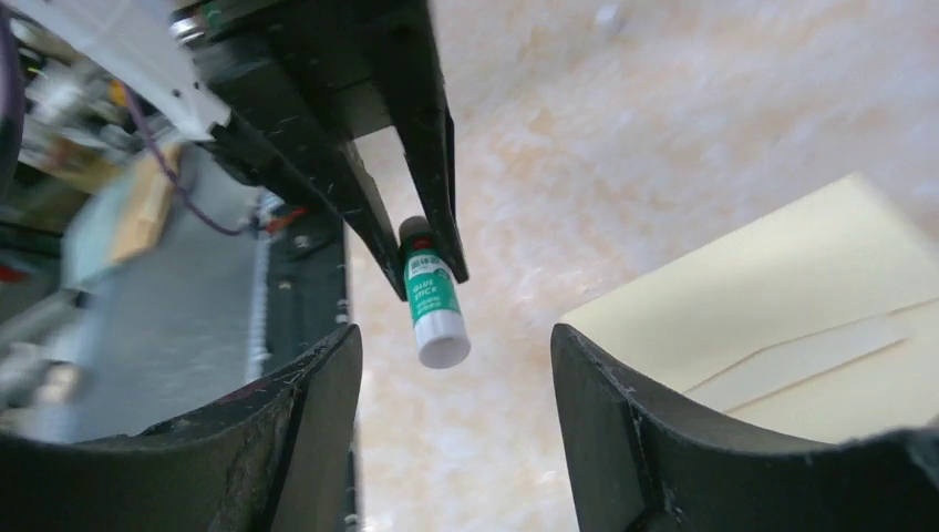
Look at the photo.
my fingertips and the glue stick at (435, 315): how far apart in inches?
1.1 in
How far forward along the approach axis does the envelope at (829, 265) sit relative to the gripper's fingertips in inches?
4.6 in
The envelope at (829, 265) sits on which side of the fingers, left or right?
Right
